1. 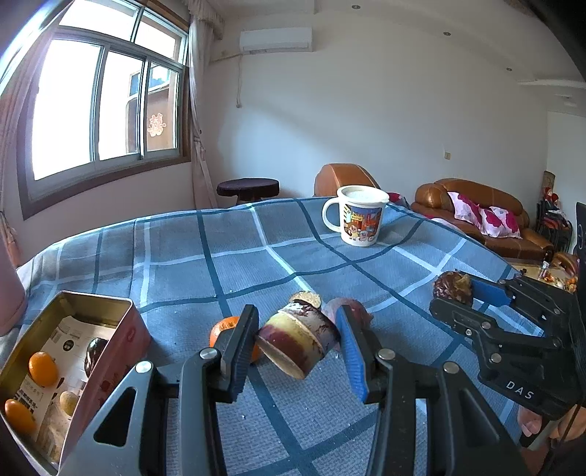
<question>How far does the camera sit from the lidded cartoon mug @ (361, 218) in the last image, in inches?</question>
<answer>Roughly 15.2 inches.</answer>
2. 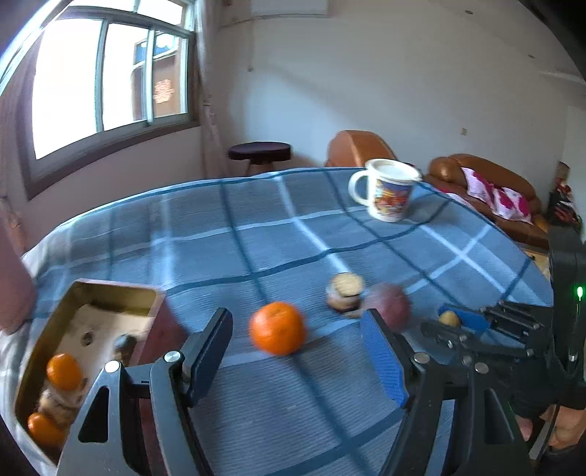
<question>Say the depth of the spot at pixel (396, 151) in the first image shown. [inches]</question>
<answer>Roughly 87.5 inches.</answer>
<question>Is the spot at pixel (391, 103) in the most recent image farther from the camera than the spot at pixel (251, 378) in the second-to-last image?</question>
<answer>Yes.</answer>
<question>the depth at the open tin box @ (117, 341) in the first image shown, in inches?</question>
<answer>Roughly 5.3 inches.</answer>
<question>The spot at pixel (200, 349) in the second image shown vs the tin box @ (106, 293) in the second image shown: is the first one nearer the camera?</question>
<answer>Yes.</answer>
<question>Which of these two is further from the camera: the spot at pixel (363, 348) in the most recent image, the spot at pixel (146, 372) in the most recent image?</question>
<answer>The spot at pixel (363, 348) in the most recent image.</answer>
